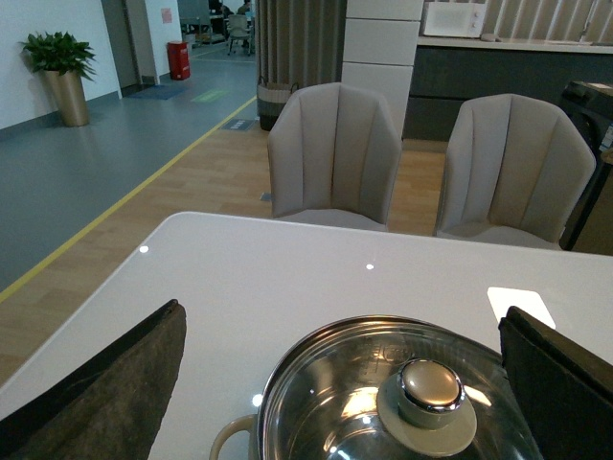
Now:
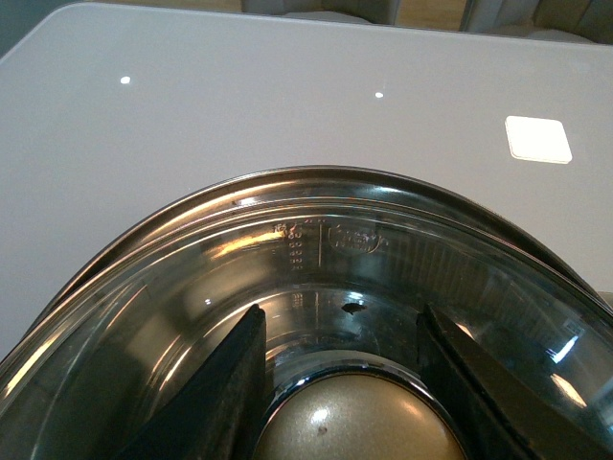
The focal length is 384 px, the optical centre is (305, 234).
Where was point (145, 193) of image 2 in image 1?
[244, 336]
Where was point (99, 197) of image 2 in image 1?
[214, 338]
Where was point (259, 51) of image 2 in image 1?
[307, 245]
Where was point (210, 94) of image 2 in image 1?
[278, 273]
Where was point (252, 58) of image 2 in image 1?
[303, 250]
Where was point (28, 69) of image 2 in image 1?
[154, 253]
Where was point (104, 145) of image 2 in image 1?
[213, 304]
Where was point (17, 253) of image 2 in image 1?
hidden
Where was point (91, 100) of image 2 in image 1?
[199, 274]
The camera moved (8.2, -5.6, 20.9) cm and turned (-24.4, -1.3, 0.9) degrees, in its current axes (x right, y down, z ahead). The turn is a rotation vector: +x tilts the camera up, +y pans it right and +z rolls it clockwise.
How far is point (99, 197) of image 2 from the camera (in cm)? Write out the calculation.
In image 1: (214, 338)
Lens distortion: small
Corrected for the turn = (214, 338) rotated by (24.4, 1.3, -0.9) degrees = (226, 173)
Parallax in x = 226 - 99 = 127 px
Pixels from centre = 226 - 305 = -79 px
Depth = (focal length × move right - pixels from centre × move ahead) / parallax = (384 × 8.2 - (-79) × 20.9) / 127 = (3148.8 - (-1651.1)) / 127 = 4799.9 / 127 = 37.8 cm
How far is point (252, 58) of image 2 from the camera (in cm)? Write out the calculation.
In image 1: (303, 250)
Lens distortion: small
Corrected for the turn = (303, 250) rotated by (24.4, 1.3, -0.9) degrees = (311, 79)
Parallax in x = 311 - 252 = 59 px
Pixels from centre = 311 - 305 = 6 px
Depth = (focal length × move right - pixels from centre × move ahead) / parallax = (384 × 8.2 - 6 × 20.9) / 59 = (3148.8 - 125.4) / 59 = 3023.4 / 59 = 51.2 cm
